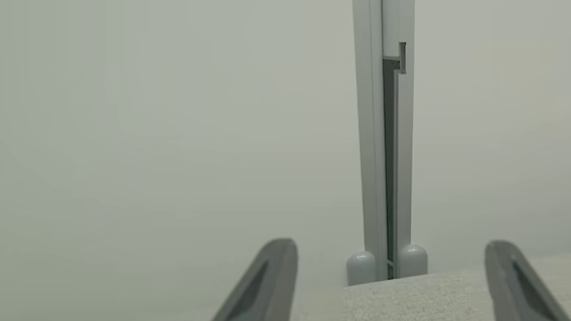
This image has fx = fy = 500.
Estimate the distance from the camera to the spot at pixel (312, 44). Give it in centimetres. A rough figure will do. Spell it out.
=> Fifty-seven centimetres
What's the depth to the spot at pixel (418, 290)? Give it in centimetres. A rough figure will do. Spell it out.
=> Thirty-four centimetres
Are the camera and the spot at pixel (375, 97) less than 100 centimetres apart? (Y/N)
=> Y
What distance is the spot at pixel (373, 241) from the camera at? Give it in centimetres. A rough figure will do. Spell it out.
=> Sixty-four centimetres
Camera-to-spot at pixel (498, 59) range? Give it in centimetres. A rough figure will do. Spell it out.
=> Fifty-seven centimetres
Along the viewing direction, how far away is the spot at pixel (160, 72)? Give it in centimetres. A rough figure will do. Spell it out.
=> Fifty-eight centimetres
